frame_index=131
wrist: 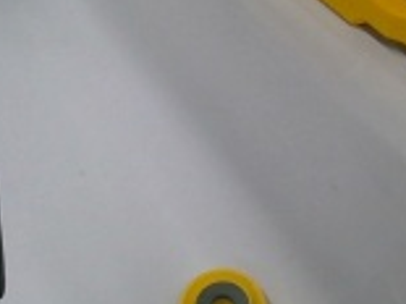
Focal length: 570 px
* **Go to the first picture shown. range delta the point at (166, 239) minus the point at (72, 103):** -5.0 cm
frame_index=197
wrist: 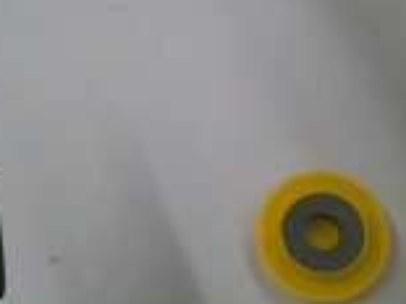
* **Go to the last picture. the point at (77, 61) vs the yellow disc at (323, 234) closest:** The yellow disc at (323, 234)
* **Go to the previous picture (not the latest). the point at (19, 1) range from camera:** 32.3 cm
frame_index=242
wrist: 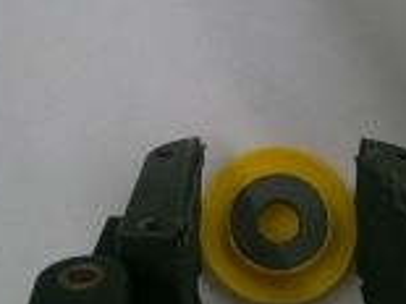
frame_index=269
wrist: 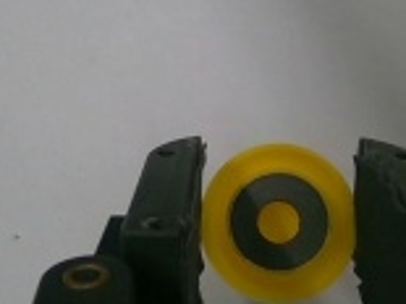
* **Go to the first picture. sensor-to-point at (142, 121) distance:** 25.9 cm
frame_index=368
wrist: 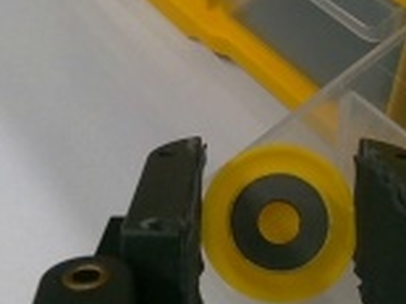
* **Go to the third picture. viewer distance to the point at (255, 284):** 10.6 cm
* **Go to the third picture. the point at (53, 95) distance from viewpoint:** 12.4 cm
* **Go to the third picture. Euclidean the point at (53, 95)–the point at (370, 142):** 6.7 cm
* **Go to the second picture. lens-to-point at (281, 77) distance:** 15.0 cm
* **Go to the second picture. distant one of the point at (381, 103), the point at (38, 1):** The point at (38, 1)
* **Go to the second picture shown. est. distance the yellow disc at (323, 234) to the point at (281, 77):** 4.4 cm
